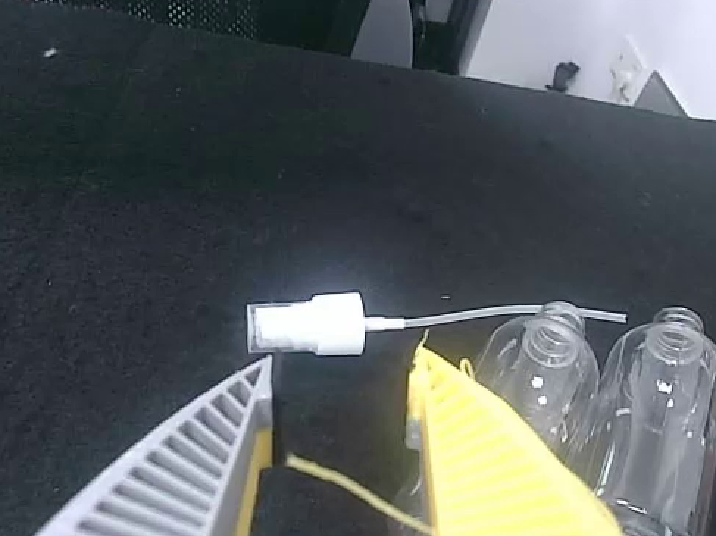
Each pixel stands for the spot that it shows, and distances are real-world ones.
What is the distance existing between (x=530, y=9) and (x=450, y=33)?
0.261 m

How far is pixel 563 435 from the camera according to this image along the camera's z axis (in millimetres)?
213

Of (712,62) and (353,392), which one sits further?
(712,62)

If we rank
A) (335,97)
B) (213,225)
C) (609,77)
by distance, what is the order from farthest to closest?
(609,77), (335,97), (213,225)

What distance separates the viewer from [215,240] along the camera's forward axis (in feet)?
0.936

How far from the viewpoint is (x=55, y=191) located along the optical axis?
286 mm

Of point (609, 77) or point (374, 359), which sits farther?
point (609, 77)

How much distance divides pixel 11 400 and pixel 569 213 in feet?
0.904

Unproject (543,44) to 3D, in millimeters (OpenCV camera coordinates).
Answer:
(575, -694, 2082)

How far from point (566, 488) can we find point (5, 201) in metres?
0.259

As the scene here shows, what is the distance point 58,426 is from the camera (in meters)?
0.213

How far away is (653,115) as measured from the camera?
461 mm

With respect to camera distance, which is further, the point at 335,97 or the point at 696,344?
the point at 335,97

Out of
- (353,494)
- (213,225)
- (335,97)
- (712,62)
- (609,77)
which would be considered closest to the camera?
(353,494)

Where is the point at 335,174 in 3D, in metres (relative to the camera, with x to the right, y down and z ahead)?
(-0.011, -0.048, 0.337)

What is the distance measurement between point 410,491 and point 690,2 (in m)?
1.681

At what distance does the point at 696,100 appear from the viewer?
1.473 m

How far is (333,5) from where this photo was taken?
0.478m

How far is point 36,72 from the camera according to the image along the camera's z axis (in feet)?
1.133

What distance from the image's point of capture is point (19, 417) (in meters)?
0.212

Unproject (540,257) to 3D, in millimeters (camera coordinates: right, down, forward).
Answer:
(89, -5, 325)

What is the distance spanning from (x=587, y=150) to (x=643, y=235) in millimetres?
76

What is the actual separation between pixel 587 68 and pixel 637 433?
6.741ft
